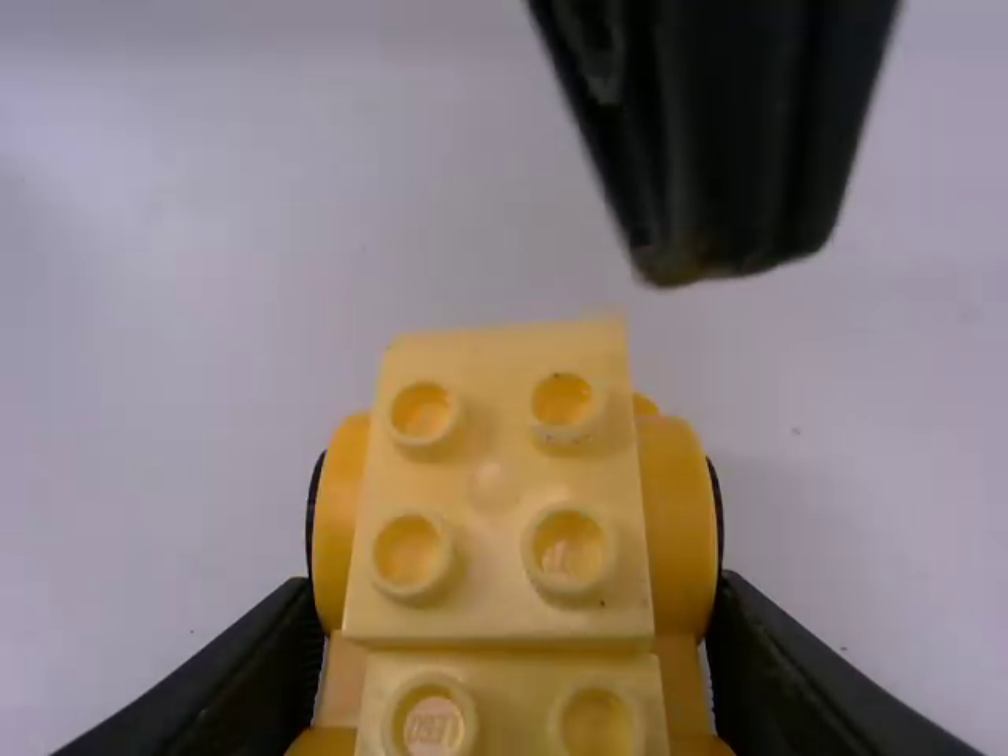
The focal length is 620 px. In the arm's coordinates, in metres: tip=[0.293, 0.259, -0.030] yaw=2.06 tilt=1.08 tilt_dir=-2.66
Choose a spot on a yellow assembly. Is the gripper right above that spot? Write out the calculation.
Yellow assembly: at (492, 489)
Spot straight below the gripper: (510, 611)
Offset right in the image ≈ -0.003 m
Offset up in the image ≈ 0.005 m
Image right, in the arm's axes = (cos(yaw), sin(yaw)) = (cos(2.06), sin(2.06)) = (-0.470, 0.883)
Image up, in the arm's axes = (-sin(yaw), cos(yaw)) = (-0.883, -0.470)
Move = offset right × image right + offset up × image up = -0.003 × (-0.470, 0.883) + 0.005 × (-0.883, -0.470) = (-0.003, -0.005) m
New position = tip + move = (0.293, 0.259) + (-0.003, -0.005) = (0.290, 0.254) m
Distance to move = √((-0.003)² + (-0.005)²) = 0.006 m
Lined up (within 0.02 m)? 0.006 < 0.02, so yes
